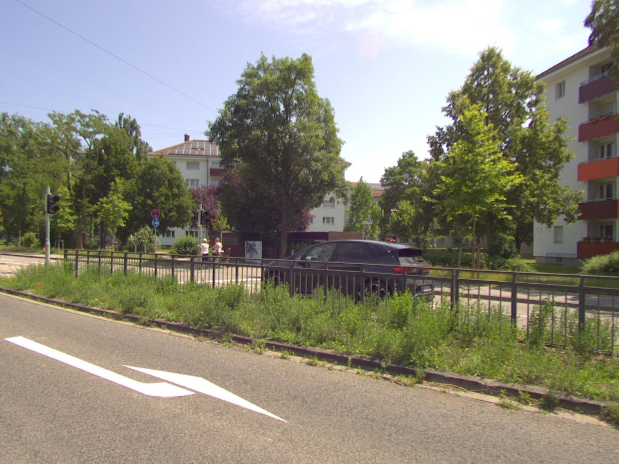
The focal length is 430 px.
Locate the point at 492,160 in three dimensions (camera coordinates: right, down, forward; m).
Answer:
(6.94, -2.66, 17.04)

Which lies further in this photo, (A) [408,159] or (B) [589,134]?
(A) [408,159]

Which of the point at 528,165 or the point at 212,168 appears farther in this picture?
the point at 212,168

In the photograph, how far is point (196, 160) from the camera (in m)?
66.3

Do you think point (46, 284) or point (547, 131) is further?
point (547, 131)

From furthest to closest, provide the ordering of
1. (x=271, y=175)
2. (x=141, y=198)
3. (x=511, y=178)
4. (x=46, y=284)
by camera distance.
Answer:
1. (x=141, y=198)
2. (x=271, y=175)
3. (x=511, y=178)
4. (x=46, y=284)

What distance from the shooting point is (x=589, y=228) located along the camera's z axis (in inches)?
1230

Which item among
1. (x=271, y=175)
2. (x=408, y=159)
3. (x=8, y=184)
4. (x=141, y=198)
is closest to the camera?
(x=271, y=175)

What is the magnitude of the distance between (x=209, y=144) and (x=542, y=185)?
186 feet

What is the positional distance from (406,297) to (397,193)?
6811cm

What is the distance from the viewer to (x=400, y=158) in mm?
79530

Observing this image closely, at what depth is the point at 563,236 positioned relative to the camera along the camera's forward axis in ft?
110

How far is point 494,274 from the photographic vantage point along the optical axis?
5.65 m

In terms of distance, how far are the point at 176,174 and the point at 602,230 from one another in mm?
36196

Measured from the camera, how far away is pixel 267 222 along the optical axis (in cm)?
2931

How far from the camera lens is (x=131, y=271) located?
32.3ft

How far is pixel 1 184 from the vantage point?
2145 inches

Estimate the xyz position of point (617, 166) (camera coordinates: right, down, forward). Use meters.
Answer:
(19.34, -4.04, 28.80)

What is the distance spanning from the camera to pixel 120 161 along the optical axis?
4795cm

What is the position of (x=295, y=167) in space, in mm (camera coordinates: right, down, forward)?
(-981, -4231, 29029)

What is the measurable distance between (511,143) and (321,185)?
1211 cm

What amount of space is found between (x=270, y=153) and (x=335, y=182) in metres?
5.67

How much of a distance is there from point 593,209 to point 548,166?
9326 mm
